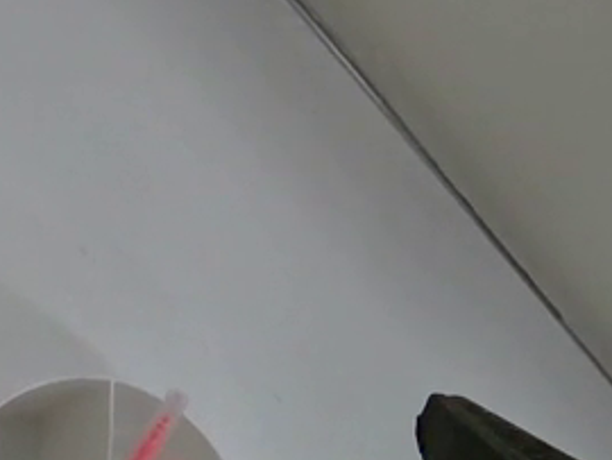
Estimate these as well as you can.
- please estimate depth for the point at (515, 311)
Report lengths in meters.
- About 0.756 meters
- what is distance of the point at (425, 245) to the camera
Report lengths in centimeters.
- About 70.8 centimeters
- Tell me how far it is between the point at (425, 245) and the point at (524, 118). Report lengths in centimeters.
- About 12.4 centimeters
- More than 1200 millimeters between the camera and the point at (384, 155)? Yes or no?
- No
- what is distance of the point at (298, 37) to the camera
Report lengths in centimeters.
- About 69.8 centimeters
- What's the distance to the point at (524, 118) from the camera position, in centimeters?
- About 72.2 centimeters
